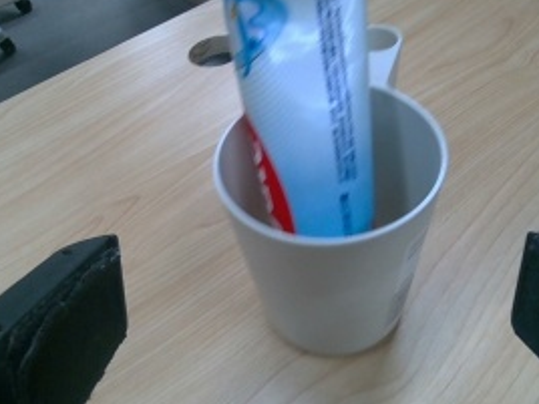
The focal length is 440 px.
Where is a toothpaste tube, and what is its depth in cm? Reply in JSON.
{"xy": [296, 25], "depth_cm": 13.0}
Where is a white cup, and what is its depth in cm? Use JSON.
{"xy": [332, 282], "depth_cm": 13.7}
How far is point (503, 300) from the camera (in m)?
0.206
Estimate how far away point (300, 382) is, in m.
0.195
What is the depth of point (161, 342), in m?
0.216
